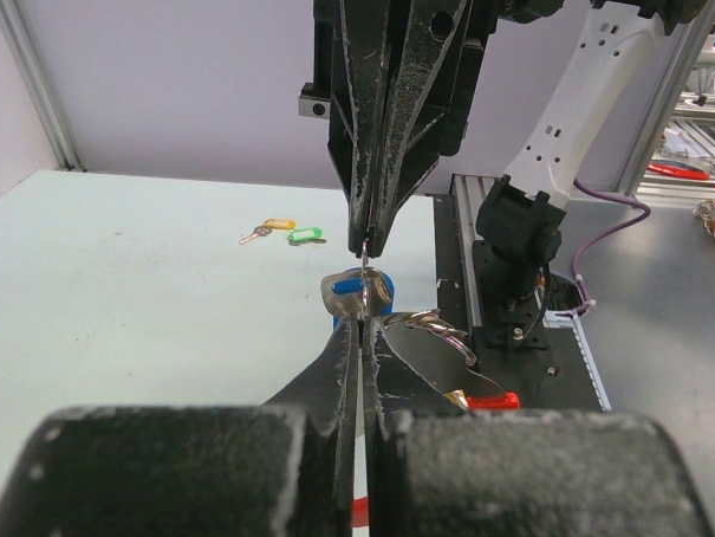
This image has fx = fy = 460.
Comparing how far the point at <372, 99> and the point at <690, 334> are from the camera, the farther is the point at <690, 334>.
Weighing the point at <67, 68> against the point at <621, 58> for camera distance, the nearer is the point at <621, 58>.
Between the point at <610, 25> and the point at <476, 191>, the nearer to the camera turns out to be the point at <610, 25>.
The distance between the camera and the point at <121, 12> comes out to 73.7 centimetres.
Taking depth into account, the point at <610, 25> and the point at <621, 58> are 3.4 centimetres apart.
